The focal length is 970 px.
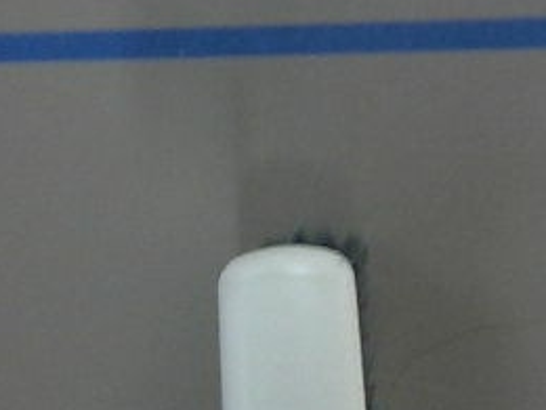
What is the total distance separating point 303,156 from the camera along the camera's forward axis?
0.323m

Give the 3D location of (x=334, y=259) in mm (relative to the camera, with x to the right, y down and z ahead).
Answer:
(18, 15, 278)

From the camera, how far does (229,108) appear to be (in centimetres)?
32.7

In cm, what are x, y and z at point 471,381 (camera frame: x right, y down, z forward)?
(6.4, 5.7, 31.7)

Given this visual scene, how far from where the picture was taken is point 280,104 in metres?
0.324

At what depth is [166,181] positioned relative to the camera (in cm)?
33.2

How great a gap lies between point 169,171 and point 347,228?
63mm

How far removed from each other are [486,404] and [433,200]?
0.220 feet

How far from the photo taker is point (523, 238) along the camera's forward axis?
312 millimetres

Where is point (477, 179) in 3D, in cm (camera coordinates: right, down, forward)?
(6.7, -0.8, 31.4)

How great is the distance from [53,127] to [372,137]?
0.357ft

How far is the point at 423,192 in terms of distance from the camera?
0.317 metres

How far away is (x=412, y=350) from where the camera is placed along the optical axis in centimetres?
32.0

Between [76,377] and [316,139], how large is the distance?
0.113 meters

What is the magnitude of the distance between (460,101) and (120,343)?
0.455 feet

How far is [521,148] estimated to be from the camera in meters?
0.311

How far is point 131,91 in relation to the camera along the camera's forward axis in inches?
13.09

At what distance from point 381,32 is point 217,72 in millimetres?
57
